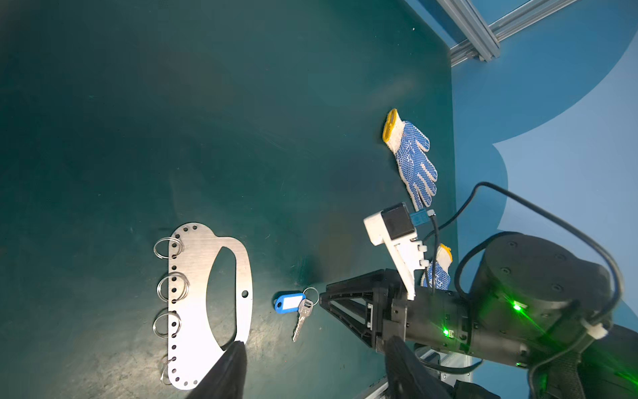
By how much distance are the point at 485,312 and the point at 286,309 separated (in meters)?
0.209

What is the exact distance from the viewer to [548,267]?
6.85 inches

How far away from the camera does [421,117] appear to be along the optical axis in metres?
0.546

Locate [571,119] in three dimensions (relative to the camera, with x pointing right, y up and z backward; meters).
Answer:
(0.544, 0.158, -0.519)

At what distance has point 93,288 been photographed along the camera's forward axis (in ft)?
0.574

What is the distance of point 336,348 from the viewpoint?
328 mm

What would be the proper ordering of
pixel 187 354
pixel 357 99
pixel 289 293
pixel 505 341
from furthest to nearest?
pixel 357 99 → pixel 289 293 → pixel 187 354 → pixel 505 341

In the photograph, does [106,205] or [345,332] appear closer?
[106,205]

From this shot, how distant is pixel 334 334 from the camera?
328mm

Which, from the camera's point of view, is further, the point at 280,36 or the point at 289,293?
the point at 280,36

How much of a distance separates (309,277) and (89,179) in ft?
0.812

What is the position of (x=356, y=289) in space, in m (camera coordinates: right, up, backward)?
(0.043, -0.098, -0.251)

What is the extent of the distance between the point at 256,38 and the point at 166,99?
0.136 m

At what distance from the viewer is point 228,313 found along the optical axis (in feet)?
0.777

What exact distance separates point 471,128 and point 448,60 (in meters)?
0.183

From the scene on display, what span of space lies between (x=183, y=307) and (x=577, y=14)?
872 mm

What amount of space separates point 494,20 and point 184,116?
2.438ft

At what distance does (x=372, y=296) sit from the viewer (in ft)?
0.800

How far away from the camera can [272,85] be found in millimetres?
302

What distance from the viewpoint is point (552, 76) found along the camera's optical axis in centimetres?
54.7

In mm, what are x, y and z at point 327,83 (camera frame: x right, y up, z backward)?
(12, 164, -365)

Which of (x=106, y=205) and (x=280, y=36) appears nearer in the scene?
(x=106, y=205)

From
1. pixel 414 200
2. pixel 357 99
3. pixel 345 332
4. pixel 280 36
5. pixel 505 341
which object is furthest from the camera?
pixel 414 200
